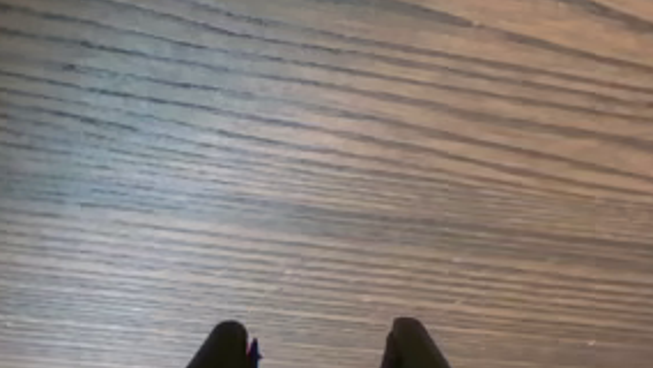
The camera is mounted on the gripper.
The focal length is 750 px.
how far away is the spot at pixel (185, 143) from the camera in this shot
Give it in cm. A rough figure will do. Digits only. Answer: 18
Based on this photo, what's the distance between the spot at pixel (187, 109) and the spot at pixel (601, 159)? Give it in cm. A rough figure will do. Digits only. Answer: 11
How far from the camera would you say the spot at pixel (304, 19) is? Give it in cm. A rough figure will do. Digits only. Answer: 16
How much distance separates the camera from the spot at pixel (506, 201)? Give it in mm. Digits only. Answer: 201
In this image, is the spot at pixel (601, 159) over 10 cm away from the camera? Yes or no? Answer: yes
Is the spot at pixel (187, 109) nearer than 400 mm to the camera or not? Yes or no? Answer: yes
